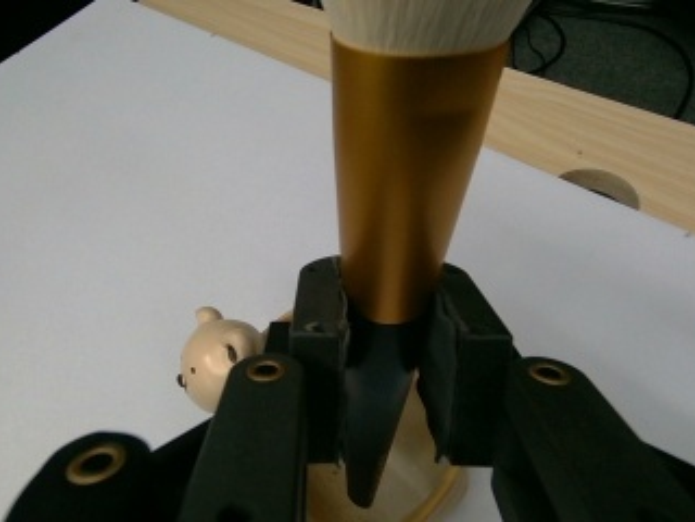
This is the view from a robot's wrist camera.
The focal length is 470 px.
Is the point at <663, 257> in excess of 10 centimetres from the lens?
Yes.

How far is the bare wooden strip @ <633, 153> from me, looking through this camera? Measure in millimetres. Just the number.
297

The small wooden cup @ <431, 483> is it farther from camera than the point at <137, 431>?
No.

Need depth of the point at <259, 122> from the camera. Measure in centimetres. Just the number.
34.2

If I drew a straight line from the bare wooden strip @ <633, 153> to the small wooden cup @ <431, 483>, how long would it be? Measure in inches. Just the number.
9.5

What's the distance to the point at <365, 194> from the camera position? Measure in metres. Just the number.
0.068

